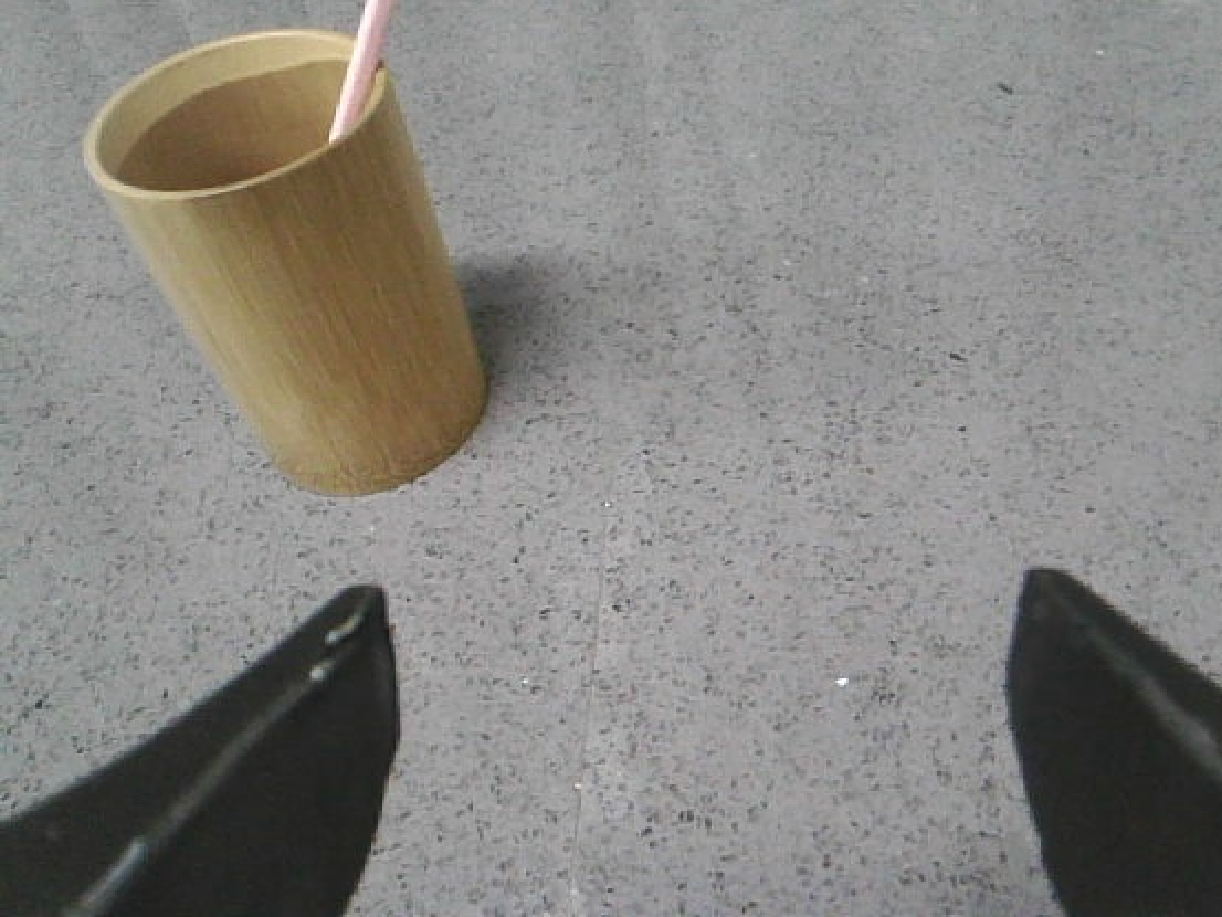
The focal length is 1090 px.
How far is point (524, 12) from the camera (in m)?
0.581
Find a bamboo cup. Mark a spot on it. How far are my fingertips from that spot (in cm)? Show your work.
Where the fingertips would meet: pixel (728, 659), depth ≈ 11.7 cm
Bamboo cup: pixel (299, 264), depth ≈ 29.0 cm
Ahead = object depth - fingertip depth = 29.0 - 11.7 = 17.3 cm
Right of the fingertips ≈ -10.9 cm
Down from the fingertips ≈ -5.8 cm
Distance = √(ahead² + right² + down²) = √(17.3² + (-10.9)² + (-5.8)²) = 21.3 cm
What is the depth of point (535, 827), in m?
0.285
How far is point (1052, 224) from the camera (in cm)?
43.1
